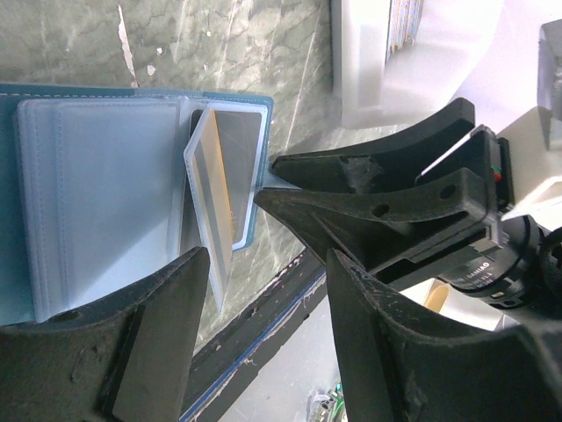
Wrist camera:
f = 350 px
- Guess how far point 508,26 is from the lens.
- Around 564 mm
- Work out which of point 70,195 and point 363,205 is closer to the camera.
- Point 70,195
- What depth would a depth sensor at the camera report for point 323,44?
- Around 241 mm
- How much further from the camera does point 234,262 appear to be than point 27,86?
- Around 140 mm
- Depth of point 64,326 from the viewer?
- Around 65 mm
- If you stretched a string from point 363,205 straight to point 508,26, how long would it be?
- Around 599 mm
